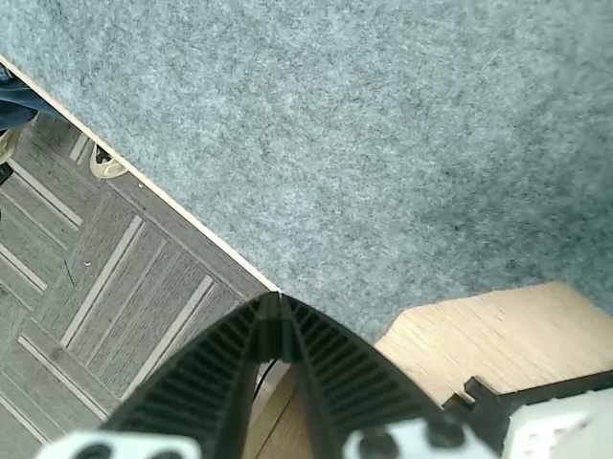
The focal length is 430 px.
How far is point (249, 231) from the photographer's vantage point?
0.24m

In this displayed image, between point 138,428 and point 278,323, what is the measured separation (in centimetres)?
4.6

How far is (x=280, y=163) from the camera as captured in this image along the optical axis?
228mm

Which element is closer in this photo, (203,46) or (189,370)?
(189,370)

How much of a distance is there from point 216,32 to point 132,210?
3.129ft

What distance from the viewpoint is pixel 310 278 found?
235 millimetres

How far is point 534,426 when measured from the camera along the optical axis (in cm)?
20.5

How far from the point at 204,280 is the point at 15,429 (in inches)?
32.97

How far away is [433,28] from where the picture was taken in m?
0.20

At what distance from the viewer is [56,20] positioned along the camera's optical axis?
25.0 cm

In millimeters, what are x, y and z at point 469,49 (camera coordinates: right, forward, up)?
(73, 193, 81)

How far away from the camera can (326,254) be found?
23.0 centimetres

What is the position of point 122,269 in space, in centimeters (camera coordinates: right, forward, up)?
(-47.5, 112.8, -10.1)

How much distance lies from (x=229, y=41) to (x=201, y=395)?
0.19 m

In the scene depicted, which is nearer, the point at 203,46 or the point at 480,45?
the point at 480,45

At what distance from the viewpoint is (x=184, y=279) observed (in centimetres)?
109.7

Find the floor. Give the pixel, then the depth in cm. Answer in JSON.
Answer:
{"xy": [86, 287], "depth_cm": 115.9}
